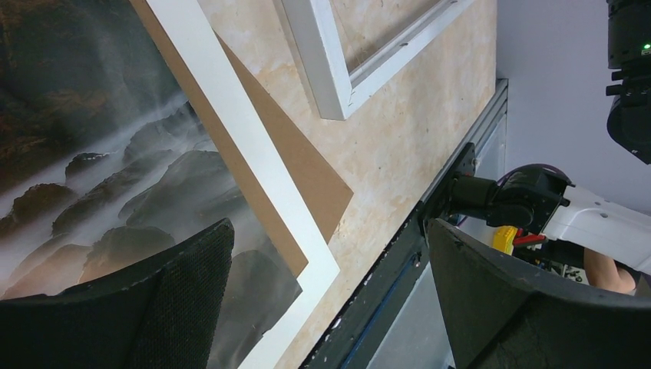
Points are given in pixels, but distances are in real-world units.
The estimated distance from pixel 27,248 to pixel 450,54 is 470 mm.
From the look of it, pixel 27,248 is 144 mm from the camera.
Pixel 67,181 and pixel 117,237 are 37 mm apart.
